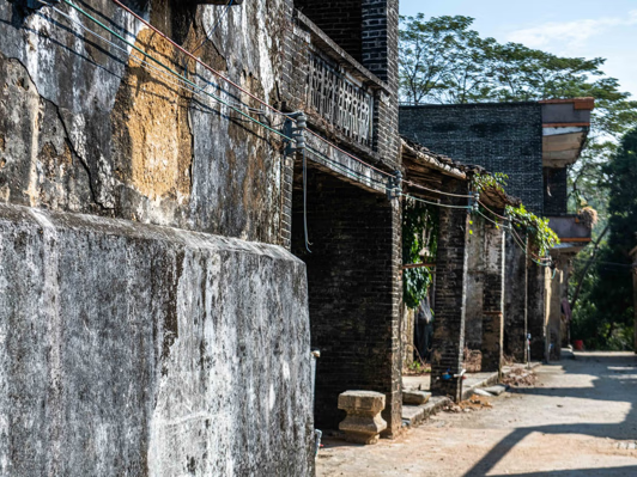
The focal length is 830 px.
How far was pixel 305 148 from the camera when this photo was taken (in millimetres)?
6851

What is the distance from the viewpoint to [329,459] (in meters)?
8.73

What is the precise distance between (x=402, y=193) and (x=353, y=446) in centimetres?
360

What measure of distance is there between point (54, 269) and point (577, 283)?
139ft

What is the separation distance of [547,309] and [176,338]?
23306mm

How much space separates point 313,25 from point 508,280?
15364 millimetres

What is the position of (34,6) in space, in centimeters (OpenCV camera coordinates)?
(-119, -97, 348)

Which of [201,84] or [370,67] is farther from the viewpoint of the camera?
[370,67]

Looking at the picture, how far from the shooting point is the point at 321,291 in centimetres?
1026

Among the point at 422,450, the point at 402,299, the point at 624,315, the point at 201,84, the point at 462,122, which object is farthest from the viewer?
the point at 624,315

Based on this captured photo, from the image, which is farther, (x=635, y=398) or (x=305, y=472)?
(x=635, y=398)

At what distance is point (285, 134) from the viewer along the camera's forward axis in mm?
6595

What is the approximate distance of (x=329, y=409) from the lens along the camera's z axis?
33.5 ft

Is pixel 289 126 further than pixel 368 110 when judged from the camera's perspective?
No

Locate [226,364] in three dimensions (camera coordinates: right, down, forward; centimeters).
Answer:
(-54, 75, 495)

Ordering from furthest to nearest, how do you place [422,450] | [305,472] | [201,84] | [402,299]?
[402,299] → [422,450] → [305,472] → [201,84]

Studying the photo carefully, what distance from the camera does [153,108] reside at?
452 centimetres

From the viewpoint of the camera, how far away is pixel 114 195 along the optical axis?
13.6ft

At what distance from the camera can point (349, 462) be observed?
8662mm

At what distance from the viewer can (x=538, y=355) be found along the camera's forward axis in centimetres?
2477

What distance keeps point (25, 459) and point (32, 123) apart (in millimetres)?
1385

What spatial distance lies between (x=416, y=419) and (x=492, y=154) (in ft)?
52.2

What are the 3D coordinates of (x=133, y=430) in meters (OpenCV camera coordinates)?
(-0.89, 0.92, 3.98)
